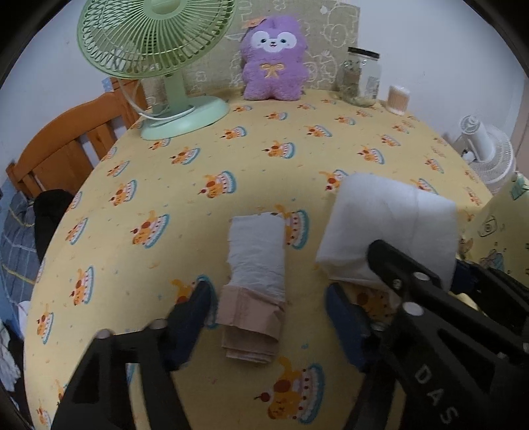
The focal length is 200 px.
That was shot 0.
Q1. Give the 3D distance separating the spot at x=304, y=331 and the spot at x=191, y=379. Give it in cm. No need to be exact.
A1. 7 centimeters

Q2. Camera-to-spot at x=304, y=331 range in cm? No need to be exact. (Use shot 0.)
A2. 11 centimeters

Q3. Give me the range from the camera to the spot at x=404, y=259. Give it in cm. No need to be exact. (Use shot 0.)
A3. 8 centimeters

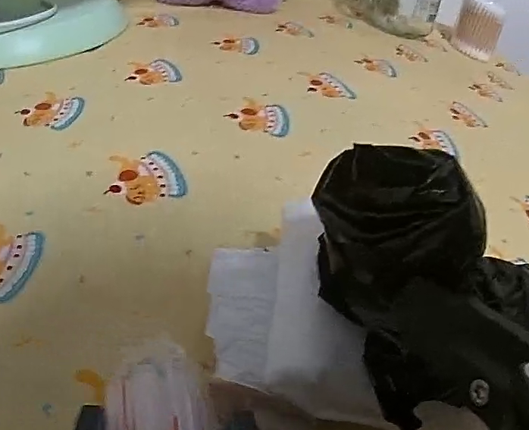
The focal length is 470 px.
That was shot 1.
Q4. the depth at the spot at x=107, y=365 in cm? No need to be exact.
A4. 13 centimeters

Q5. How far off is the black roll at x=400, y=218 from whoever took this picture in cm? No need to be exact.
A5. 10 centimeters

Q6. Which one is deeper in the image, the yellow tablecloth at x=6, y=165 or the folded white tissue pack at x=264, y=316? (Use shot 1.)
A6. The yellow tablecloth

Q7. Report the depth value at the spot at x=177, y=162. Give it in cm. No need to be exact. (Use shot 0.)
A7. 22 centimeters

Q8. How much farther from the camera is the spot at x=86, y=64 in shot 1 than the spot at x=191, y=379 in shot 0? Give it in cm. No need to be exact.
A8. 20 centimeters

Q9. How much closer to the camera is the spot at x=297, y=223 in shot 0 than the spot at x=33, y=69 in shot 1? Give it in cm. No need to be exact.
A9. 12 centimeters

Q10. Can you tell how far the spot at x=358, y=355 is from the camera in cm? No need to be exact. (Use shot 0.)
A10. 6 centimeters

